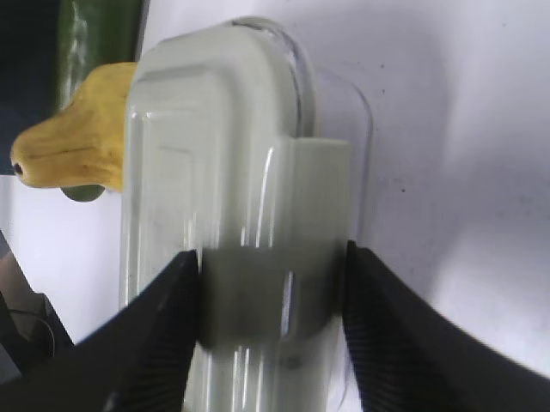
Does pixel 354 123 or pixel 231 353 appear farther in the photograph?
pixel 354 123

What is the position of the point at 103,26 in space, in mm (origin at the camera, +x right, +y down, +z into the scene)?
(-106, -100, 259)

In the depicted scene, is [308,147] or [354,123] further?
[354,123]

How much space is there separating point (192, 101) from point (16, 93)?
22.7cm

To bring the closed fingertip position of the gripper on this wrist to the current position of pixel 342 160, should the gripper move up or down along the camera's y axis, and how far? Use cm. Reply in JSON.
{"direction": "up", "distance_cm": 3.3}

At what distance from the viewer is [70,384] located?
0.201ft

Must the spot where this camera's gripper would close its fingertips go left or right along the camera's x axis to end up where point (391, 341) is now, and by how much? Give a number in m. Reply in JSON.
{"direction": "right", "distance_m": 0.023}

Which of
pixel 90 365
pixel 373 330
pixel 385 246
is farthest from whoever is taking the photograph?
pixel 385 246

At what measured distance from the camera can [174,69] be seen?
12.8 cm

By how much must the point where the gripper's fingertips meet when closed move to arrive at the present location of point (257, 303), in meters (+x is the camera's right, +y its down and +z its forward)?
(-0.004, 0.003, -0.015)

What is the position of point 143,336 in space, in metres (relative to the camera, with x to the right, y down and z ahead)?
(-0.024, 0.026, 0.076)

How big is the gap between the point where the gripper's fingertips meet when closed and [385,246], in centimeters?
5.2

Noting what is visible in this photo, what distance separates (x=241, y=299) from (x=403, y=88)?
8.9 centimetres

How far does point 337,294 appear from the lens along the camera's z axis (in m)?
0.11

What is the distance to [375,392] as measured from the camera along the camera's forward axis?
3.59 inches

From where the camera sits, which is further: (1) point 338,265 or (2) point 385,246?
(2) point 385,246

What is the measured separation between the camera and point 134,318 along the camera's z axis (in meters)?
0.08

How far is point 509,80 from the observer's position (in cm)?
12.1

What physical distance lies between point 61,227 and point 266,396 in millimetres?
378

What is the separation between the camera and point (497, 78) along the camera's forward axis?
0.404ft

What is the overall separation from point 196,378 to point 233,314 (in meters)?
0.03

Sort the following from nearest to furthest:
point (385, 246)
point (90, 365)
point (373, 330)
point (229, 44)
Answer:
point (90, 365), point (373, 330), point (229, 44), point (385, 246)

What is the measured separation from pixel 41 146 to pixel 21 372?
0.55 meters

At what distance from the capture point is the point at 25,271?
1.764ft

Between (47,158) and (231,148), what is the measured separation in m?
0.12

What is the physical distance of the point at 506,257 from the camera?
124mm

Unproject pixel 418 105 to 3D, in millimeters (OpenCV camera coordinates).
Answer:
(47, -28, 141)
